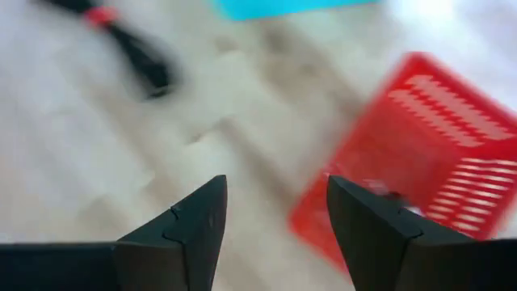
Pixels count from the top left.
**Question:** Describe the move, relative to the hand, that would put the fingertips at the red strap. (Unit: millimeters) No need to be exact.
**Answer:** left by 164 / up by 85 / forward by 186

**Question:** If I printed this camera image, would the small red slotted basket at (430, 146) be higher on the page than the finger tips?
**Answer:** yes

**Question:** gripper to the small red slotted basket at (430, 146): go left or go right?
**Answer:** right

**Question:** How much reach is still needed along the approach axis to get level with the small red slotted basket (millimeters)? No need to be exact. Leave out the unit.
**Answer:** 127

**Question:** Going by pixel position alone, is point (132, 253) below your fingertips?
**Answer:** yes

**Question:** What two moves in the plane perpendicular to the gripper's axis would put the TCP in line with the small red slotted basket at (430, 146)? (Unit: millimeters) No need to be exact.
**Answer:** right by 146 / down by 30

